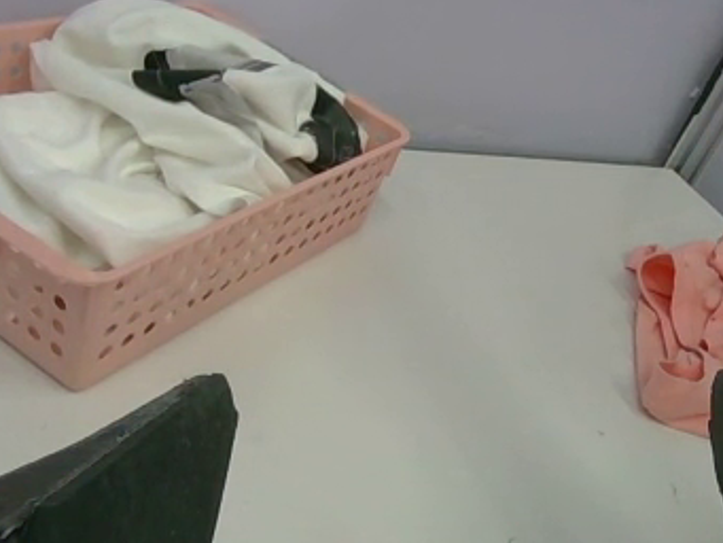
**Question:** How far away from the viewer does point [490, 119] sit?
[1] 121.7 in
[2] 32.8 in
[3] 63.2 in
[4] 17.0 in
**Answer:** 2

**Question:** What's the distance from my viewpoint to point [666, 363]?
[1] 39.4 in
[2] 21.5 in
**Answer:** 2

**Question:** Tell me how far into the scene point [79, 397] sits, measured from the camera.
[1] 17.0 in
[2] 9.5 in
[3] 5.3 in
[4] 3.0 in
**Answer:** 1

**Question:** Are the camera and point [132, 119] separated by more than 50 in?
[1] No
[2] Yes
**Answer:** 1

**Question:** What's the camera's distance to point [34, 68]?
[1] 6.7 in
[2] 21.0 in
[3] 3.8 in
[4] 11.9 in
**Answer:** 2

**Question:** Need depth of point [363, 365] from the camera.
[1] 39.8 in
[2] 20.0 in
**Answer:** 2

**Question:** How far into the scene is point [594, 416], counting from the camera?
[1] 13.1 in
[2] 33.8 in
[3] 21.1 in
**Answer:** 3

**Question:** how far away is point [79, 397] from point [132, 119]
[1] 6.7 in
[2] 21.7 in
[3] 38.9 in
[4] 12.1 in
**Answer:** 1

